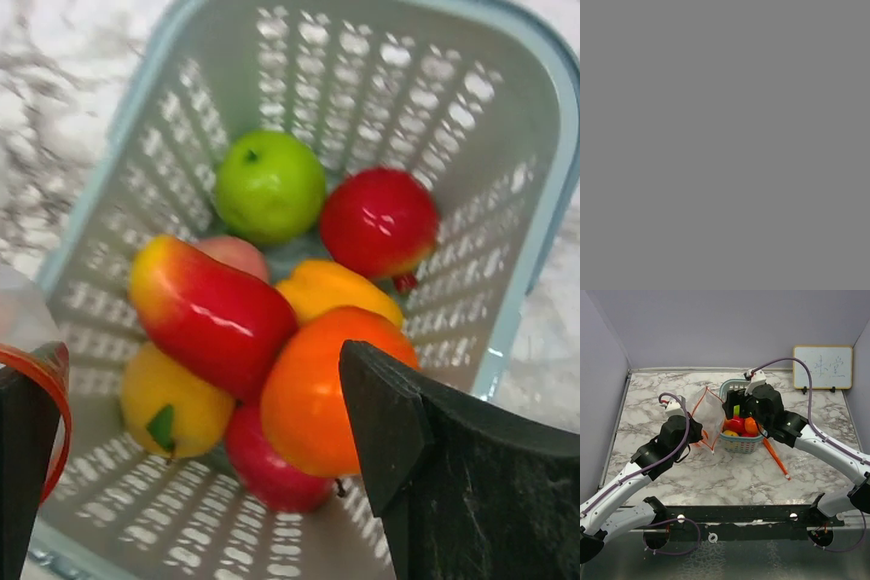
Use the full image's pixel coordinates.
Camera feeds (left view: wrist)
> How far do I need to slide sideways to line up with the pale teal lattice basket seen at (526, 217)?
Right: 0.133 m.
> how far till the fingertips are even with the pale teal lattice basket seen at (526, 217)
~0.065 m.
